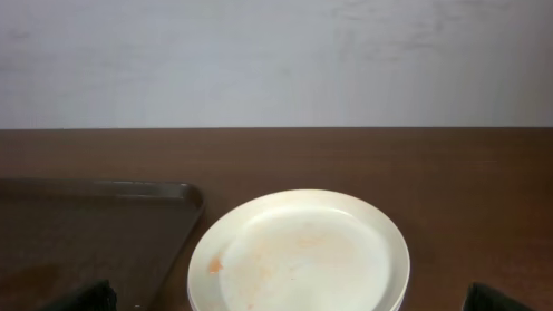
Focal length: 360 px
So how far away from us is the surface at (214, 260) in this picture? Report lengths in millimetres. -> About 332 mm.
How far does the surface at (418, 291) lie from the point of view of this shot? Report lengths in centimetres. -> About 29.8 cm.
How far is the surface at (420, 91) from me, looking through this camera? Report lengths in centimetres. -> I'd estimate 56.8 cm.
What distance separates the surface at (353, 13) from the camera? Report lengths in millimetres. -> It's roughly 530 mm from the lens.
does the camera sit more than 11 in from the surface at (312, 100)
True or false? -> true
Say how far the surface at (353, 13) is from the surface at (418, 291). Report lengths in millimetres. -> It comes to 397 mm.
